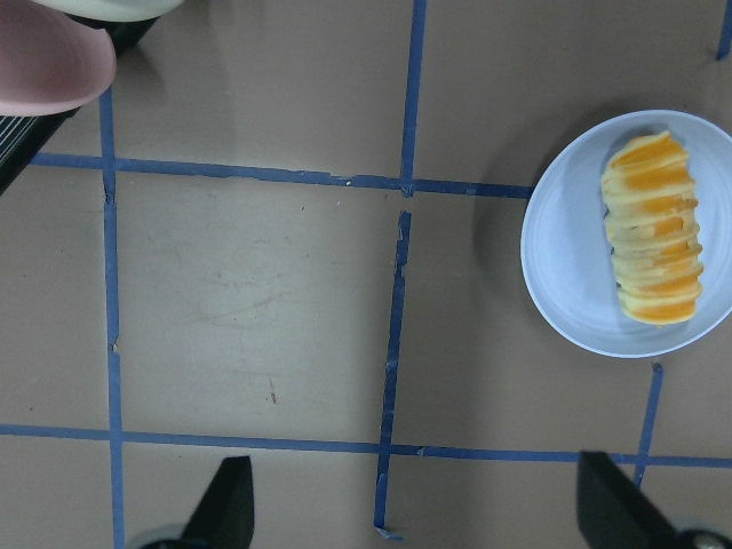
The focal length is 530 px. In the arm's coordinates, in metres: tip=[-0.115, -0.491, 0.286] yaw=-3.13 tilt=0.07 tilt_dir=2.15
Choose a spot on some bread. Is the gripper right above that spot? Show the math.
Bread: pixel (652, 229)
Spot straight below the gripper: (372, 284)
Offset right in the image ≈ 0.212 m
Offset up in the image ≈ 0.046 m
Image right, in the arm's axes = (cos(yaw), sin(yaw)) = (cos(-3.13), sin(-3.13)) = (-1.000, -0.012)
Image up, in the arm's axes = (-sin(yaw), cos(yaw)) = (0.012, -1.000)
Move = offset right × image right + offset up × image up = 0.212 × (-1.000, -0.012) + 0.046 × (0.012, -1.000) = (-0.211, -0.049) m
Target = tip + move = (-0.115, -0.491) + (-0.211, -0.049) = (-0.326, -0.540) m
Distance to move = √((-0.211)² + (-0.049)²) = 0.217 m
Lined up (within 0.02 m)? 0.217 ≥ 0.02, so no
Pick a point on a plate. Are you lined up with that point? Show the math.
Plate: pixel (565, 246)
Spot straight below the gripper: (372, 284)
Offset right in the image ≈ 0.162 m
Offset up in the image ≈ 0.029 m
Image right, in the arm's axes = (cos(yaw), sin(yaw)) = (cos(-3.13), sin(-3.13)) = (-1.000, -0.012)
Image up, in the arm's axes = (-sin(yaw), cos(yaw)) = (0.012, -1.000)
Move = offset right × image right + offset up × image up = 0.162 × (-1.000, -0.012) + 0.029 × (0.012, -1.000) = (-0.162, -0.031) m
Target = tip + move = (-0.115, -0.491) + (-0.162, -0.031) = (-0.277, -0.522) m
Distance to move = √((-0.162)² + (-0.031)²) = 0.165 m
Lined up (within 0.02 m)? 0.165 ≥ 0.02, so no
